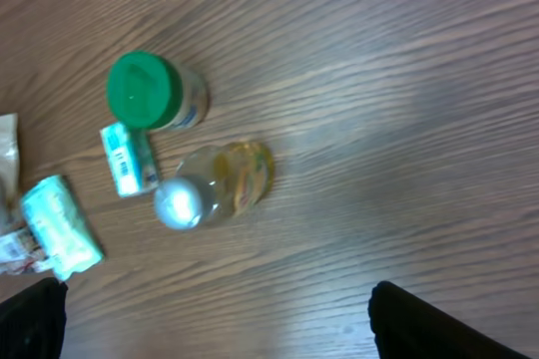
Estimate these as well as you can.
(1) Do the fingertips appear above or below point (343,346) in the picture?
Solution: above
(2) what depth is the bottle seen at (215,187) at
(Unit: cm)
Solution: 20.5 cm
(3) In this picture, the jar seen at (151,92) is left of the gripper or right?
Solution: left
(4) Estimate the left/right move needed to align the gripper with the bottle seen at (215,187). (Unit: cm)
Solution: 0.8 cm to the left
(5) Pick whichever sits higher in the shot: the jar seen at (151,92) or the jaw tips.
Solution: the jar seen at (151,92)
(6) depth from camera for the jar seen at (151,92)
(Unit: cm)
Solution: 27.2 cm
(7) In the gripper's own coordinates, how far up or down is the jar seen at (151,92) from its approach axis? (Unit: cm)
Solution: 2.4 cm up
